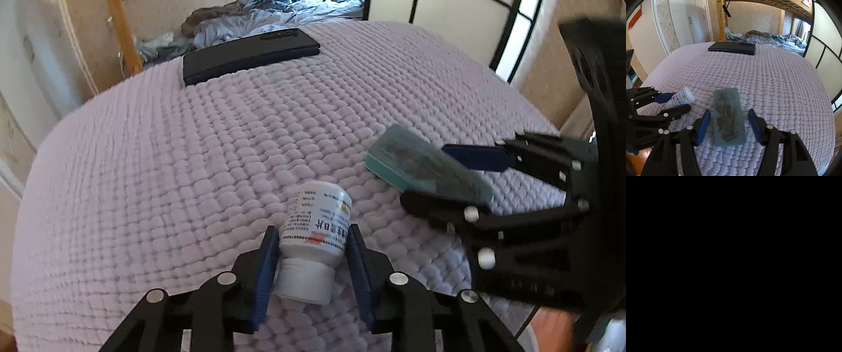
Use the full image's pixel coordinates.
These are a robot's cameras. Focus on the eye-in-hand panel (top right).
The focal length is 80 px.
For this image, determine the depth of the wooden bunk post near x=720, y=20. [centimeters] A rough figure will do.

It's about 75 centimeters away.

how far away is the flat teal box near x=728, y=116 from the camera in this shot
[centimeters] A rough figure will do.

12 centimeters, roughly.

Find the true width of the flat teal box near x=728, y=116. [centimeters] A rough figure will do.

Approximately 4 centimeters.

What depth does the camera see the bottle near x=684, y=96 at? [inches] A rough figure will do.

Approximately 5 inches.

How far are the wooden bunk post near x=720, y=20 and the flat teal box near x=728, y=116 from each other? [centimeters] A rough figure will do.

Around 113 centimeters, point to point.

